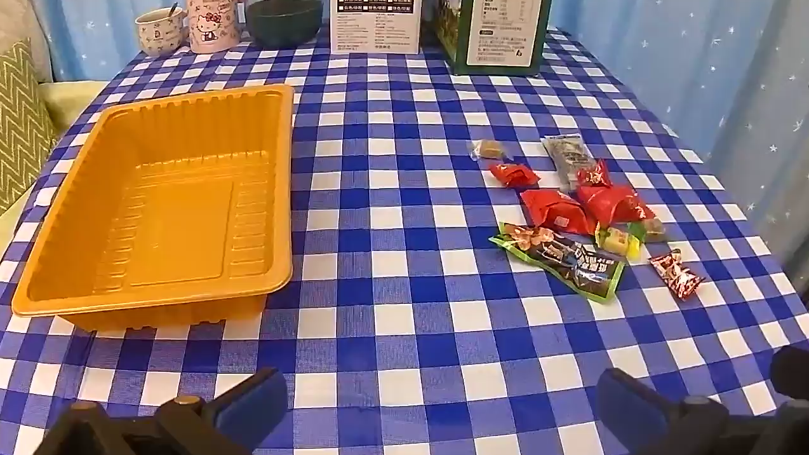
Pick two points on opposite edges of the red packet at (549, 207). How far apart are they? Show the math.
Real span ~ 6.3 cm
Edges: (523, 202), (590, 217)
Apparent span = sqrt((590 - 523)**2 + (217 - 202)**2) = 69 px
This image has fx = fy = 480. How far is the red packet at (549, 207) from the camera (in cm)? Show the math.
Depth = focal length * real span / apparent span = 480 * 6.3 / 69 = 43.8 cm
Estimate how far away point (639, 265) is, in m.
0.400
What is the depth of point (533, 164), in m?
0.491
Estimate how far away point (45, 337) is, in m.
0.279
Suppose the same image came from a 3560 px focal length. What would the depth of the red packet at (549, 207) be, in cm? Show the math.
Depth = focal length * real span / apparent span = 3560 * 6.3 / 69 = 325.0 cm
